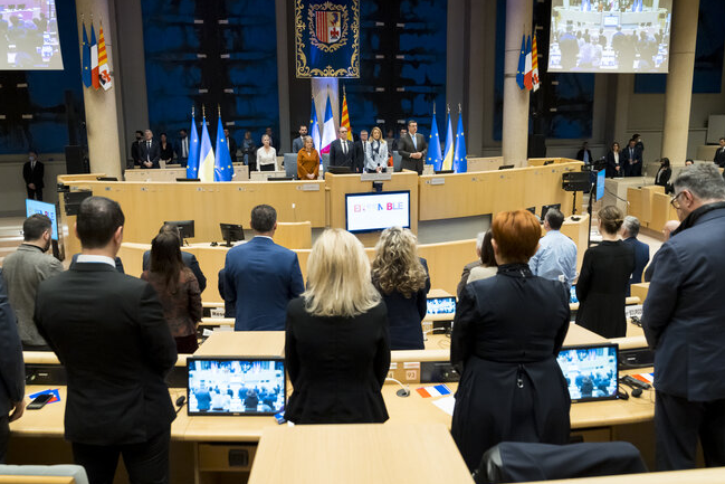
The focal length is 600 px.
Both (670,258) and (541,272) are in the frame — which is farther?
(541,272)

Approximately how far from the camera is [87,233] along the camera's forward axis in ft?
6.91

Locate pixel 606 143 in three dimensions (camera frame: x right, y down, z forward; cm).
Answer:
(720, -292, 1803)

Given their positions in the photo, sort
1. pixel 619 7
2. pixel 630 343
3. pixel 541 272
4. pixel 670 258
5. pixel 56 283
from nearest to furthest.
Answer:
pixel 56 283 → pixel 670 258 → pixel 630 343 → pixel 541 272 → pixel 619 7

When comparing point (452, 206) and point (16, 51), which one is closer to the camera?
point (452, 206)

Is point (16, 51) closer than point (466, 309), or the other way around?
point (466, 309)

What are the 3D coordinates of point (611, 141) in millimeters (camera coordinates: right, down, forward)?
(7241, -2934, 17732)

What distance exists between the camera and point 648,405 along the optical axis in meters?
3.04

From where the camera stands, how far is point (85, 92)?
38.3 ft

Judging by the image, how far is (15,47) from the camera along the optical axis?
10772 mm

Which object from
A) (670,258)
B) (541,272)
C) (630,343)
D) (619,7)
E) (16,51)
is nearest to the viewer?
(670,258)

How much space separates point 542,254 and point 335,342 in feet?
10.1

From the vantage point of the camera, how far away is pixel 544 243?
5.00m

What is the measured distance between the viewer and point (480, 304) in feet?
7.45

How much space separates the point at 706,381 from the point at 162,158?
12939 millimetres

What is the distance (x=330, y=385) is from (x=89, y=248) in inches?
40.8

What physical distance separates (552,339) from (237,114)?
13.8 metres

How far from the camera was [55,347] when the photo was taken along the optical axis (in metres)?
2.21

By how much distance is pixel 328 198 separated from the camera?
846 centimetres

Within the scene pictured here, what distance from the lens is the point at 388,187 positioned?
27.6ft

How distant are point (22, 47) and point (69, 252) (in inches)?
167

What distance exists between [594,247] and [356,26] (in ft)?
31.7

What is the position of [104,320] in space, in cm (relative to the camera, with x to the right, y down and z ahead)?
(-90, 27, 207)
